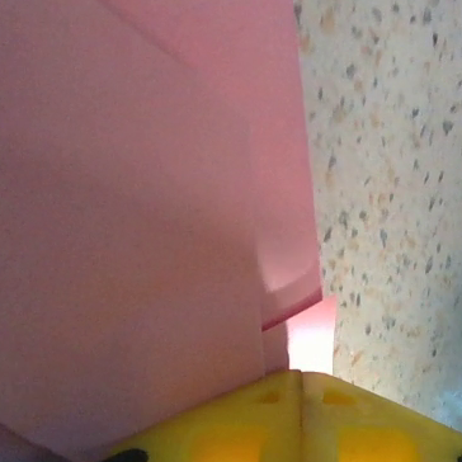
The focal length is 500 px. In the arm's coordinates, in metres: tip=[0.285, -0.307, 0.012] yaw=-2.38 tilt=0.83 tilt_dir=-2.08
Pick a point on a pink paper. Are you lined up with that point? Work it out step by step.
Pink paper: at (74, 277)
Going straight down, the gripper lands at: (291, 395)
Gap right in the image ≈ -0.038 m
Gap up in the image ≈ 0.034 m
Image right, in the arm's axes = (cos(yaw), sin(yaw)) = (cos(-2.38), sin(-2.38)) = (-0.724, -0.690)
Image up, in the arm's axes = (-sin(yaw), cos(yaw)) = (0.690, -0.724)
Move = gap right × image right + gap up × image up = -0.038 × (-0.724, -0.690) + 0.034 × (0.690, -0.724) = (0.051, 0.002) m
New position = tip + move = (0.285, -0.307) + (0.051, 0.002) = (0.336, -0.305) m
Distance to move = √(0.051² + 0.002²) = 0.051 m
Lined up (within 0.02 m)? 0.051 ≥ 0.02, so no
